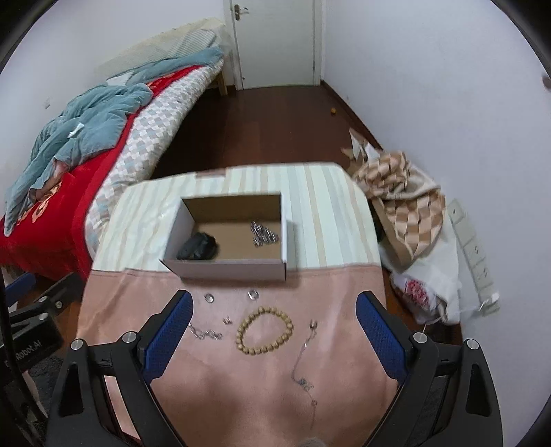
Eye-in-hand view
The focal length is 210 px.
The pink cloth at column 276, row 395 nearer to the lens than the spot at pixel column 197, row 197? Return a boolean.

true

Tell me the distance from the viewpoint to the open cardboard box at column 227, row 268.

28 centimetres

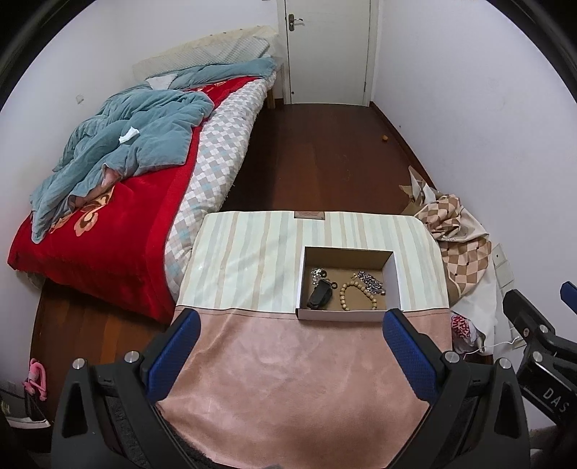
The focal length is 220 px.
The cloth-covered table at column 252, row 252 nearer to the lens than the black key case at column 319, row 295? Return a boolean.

false

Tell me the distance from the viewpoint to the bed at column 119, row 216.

49 centimetres

